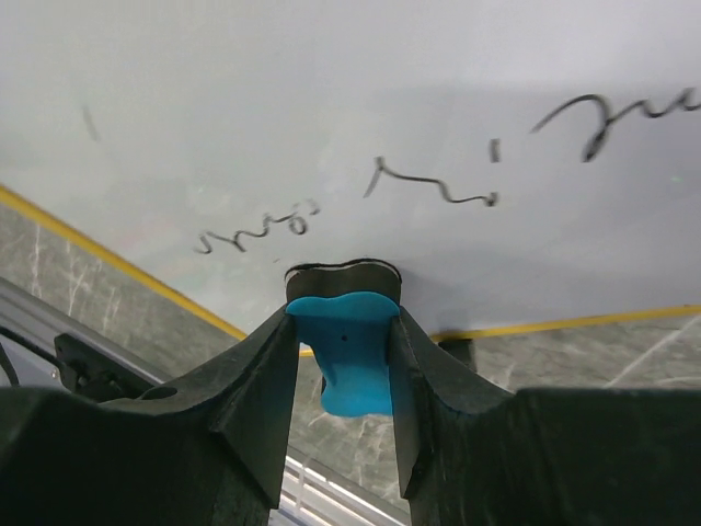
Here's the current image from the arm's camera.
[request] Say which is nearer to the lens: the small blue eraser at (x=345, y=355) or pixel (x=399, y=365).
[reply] pixel (x=399, y=365)
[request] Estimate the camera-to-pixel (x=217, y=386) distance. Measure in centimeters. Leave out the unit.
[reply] 8
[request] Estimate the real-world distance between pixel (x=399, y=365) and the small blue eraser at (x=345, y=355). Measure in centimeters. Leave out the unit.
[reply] 4
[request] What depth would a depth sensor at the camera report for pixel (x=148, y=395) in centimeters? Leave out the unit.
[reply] 7
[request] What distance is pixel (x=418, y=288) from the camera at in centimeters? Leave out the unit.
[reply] 14
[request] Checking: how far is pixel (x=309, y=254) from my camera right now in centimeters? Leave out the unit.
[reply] 14
